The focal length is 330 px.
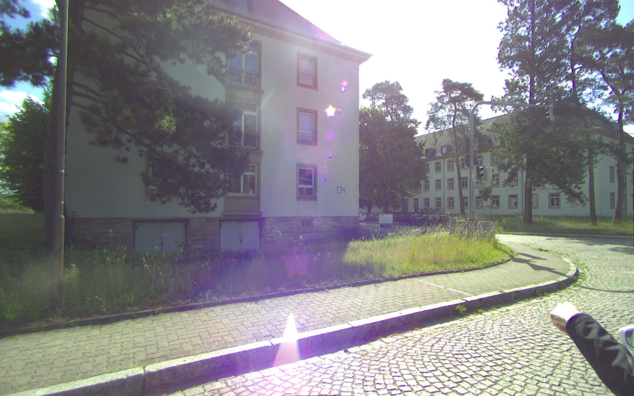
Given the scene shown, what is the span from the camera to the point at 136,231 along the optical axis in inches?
642

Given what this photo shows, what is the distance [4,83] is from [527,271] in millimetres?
11851

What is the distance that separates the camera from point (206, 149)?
34.9 ft

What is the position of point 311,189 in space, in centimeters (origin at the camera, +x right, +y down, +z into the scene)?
(-53, -71, 2123)

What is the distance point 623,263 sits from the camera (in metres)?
9.58

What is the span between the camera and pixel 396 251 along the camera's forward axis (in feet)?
28.7

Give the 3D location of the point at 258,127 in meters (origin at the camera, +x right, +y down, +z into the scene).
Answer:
(-3.60, -4.13, 19.29)

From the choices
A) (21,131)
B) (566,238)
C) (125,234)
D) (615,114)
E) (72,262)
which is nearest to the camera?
(72,262)

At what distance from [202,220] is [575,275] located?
15.9m

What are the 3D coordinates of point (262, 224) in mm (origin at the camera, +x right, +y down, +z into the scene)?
(-3441, 1401, 19459)

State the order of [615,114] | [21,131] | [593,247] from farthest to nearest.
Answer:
1. [21,131]
2. [615,114]
3. [593,247]

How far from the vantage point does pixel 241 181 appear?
22721 millimetres

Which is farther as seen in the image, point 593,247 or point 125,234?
point 125,234

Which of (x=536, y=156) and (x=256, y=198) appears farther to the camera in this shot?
(x=536, y=156)

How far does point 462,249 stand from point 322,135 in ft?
45.7

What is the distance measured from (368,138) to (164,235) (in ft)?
90.1

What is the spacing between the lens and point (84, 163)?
49.0ft

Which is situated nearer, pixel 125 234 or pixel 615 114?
pixel 125 234

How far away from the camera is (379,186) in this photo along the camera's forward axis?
34.3 metres

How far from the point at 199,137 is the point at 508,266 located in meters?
8.93

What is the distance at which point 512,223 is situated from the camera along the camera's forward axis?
1013 inches

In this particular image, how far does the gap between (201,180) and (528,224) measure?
84.1 ft

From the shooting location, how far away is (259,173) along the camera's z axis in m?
19.3
